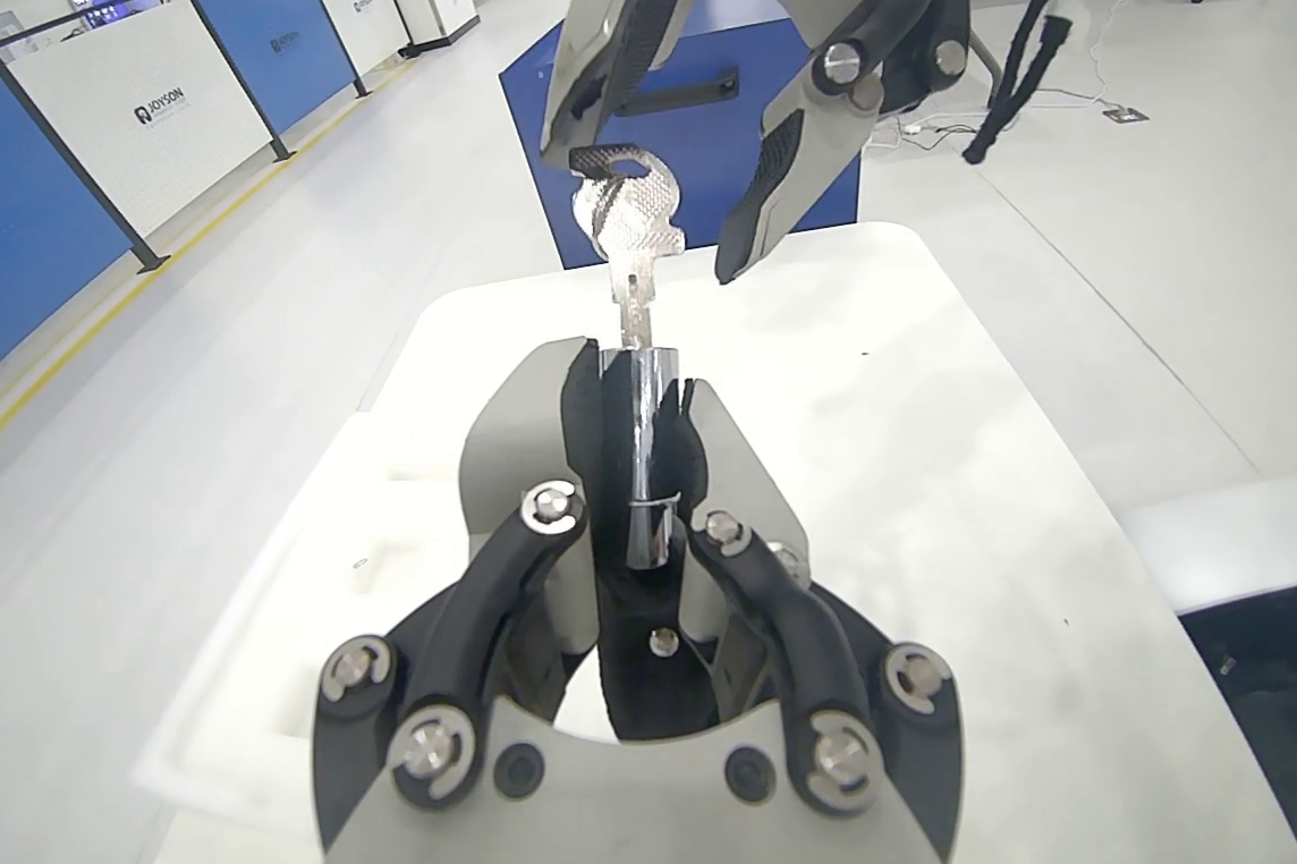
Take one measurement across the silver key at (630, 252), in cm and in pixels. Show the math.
Actual size ≈ 4.4 cm
Edges: (621, 145), (639, 347)
Size in pixels = √((639 - 621)² + (347 - 145)²) = 203 px
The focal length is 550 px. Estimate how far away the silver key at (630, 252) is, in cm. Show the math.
Depth = focal length · actual size / size in pixels = 550 · 4.4 / 203 = 11.9 cm
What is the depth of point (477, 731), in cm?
6.1
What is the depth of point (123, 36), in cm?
260.1
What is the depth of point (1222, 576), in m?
0.507
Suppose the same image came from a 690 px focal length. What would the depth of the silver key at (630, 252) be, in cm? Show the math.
Depth = focal length · actual size / size in pixels = 690 · 4.4 / 203 = 15.0 cm
